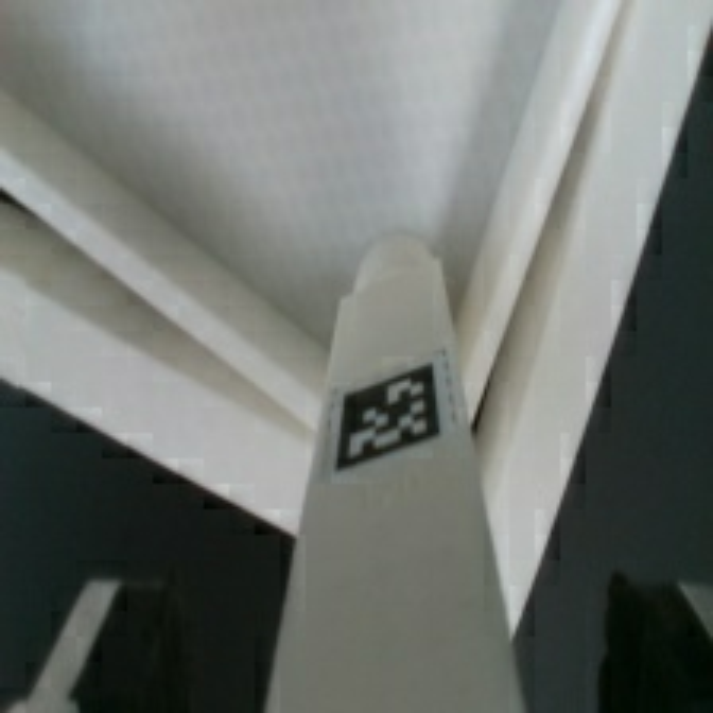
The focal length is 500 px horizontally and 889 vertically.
<question>What's the depth to the spot at (641, 160)? I need it in cm. Format: JSON</question>
<answer>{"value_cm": 14.4}</answer>
<question>Depth to the spot at (71, 501), please. I need it in cm. Format: JSON</question>
<answer>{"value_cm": 20.4}</answer>
<question>Tell me if the spot at (424, 55) is farther away than the spot at (393, 619). Format: JSON</question>
<answer>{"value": true}</answer>
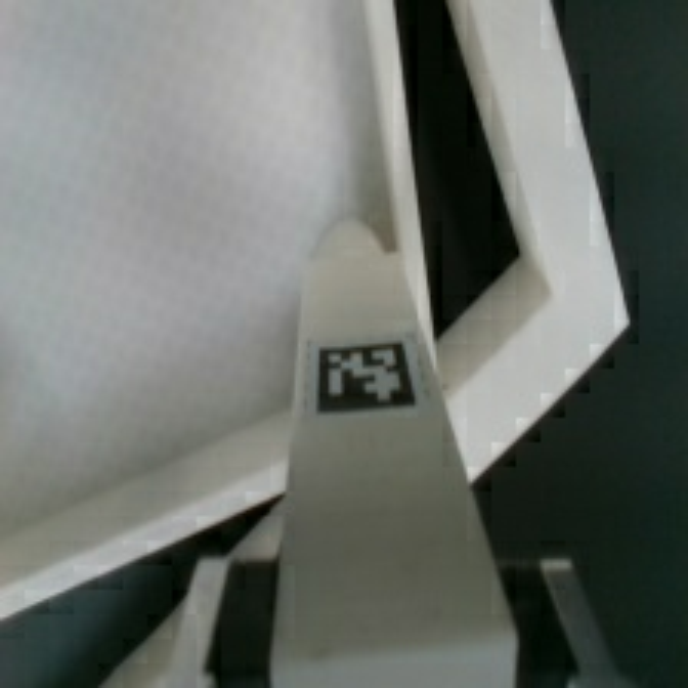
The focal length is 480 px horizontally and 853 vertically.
<question>What's the depth to the spot at (413, 247)? I need it in cm. Format: JSON</question>
<answer>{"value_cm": 15.9}</answer>
<question>Depth to the spot at (102, 388), please. I need it in cm. Format: JSON</question>
<answer>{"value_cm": 18.8}</answer>
<question>Tell me if the spot at (75, 228) is farther away than the spot at (646, 588). Format: JSON</question>
<answer>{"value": false}</answer>
